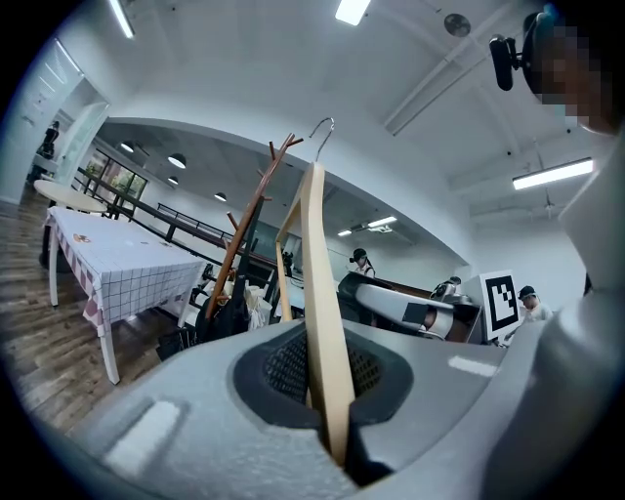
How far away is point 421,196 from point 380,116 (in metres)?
1.410

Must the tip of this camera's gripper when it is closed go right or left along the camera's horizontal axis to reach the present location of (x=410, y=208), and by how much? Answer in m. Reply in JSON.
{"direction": "right", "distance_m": 1.327}

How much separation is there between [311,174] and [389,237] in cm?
551.4

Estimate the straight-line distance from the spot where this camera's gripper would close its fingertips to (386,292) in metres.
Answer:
0.075

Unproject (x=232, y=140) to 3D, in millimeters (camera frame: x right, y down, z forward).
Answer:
(-992, -1307, 1429)

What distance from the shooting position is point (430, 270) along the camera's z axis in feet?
10.826

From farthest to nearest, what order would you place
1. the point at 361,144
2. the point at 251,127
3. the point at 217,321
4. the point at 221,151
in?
the point at 221,151, the point at 361,144, the point at 251,127, the point at 217,321

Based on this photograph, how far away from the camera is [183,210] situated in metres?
5.074

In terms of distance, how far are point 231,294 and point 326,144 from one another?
6.066ft

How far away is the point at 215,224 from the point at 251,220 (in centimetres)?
626.0

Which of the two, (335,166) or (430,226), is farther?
(430,226)

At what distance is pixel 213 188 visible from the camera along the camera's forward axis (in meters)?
5.163

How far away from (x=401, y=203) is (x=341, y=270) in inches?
200.75

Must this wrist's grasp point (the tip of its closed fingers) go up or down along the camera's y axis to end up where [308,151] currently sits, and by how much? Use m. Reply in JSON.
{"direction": "up", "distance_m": 1.148}

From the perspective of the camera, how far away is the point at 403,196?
5.851 ft

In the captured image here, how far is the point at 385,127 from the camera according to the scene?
1.772m

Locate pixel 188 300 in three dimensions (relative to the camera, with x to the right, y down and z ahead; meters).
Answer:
(-1.154, 0.492, 1.073)

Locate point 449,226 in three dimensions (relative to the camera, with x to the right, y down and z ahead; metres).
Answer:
(2.354, -0.365, 2.016)

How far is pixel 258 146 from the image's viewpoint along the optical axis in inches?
57.76

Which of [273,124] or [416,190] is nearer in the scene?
[273,124]

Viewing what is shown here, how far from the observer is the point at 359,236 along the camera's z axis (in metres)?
5.804

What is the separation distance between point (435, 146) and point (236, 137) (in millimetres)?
2871

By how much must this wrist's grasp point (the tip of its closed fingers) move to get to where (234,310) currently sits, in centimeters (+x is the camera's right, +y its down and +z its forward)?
(-36.0, 22.7, 46.8)

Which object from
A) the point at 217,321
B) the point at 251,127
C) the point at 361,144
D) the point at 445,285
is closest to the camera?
the point at 445,285

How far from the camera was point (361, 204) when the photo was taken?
428.4 centimetres

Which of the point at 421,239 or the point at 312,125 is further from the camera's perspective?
the point at 421,239

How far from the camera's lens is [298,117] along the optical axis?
153.0 centimetres
